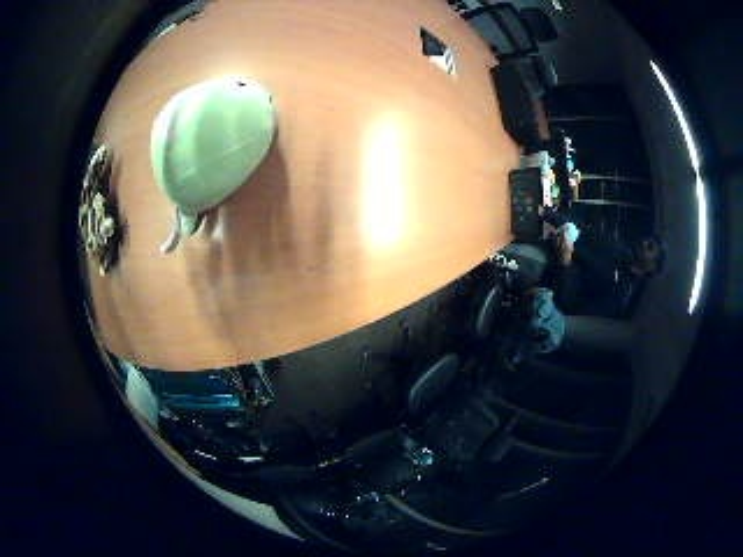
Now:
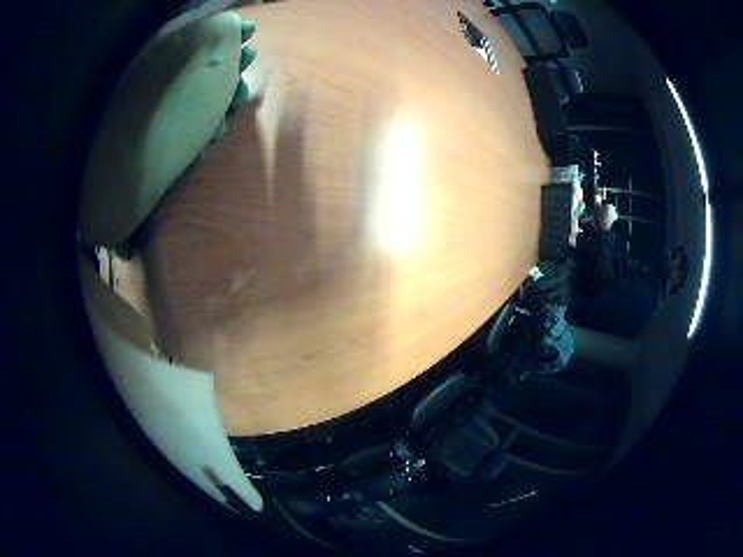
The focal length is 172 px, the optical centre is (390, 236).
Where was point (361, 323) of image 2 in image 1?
[343, 249]
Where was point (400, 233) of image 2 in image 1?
[367, 192]
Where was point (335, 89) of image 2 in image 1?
[325, 111]
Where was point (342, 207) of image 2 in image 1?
[331, 175]
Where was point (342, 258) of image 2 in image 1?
[331, 203]
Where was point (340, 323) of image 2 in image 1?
[330, 246]
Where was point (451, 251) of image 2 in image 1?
[407, 210]
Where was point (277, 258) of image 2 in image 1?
[296, 200]
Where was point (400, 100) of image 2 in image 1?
[364, 114]
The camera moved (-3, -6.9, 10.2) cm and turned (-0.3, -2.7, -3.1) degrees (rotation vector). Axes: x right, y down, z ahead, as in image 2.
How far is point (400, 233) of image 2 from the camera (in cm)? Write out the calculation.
Match in image 1: (367, 192)
Lens distortion: small
With the camera's turn undone = (367, 192) rotated by (0.3, 2.7, 3.1) degrees = (378, 190)
Shift in y = 190 - 233 = -43 px
Pixels from centre = 190 - 236 = -46 px
Depth = (focal length * move down - pixels from centre * move ahead) / shift = (172 * (-6.9) - (-46) * 10.2) / (-43) = (-1186.8 - (-469.2)) / (-43) = -717.6 / (-43) = 16.7 cm
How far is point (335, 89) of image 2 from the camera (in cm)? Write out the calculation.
Match in image 1: (325, 111)
Lens distortion: too large to triangulate
Depth by eye ~ 10.7 cm
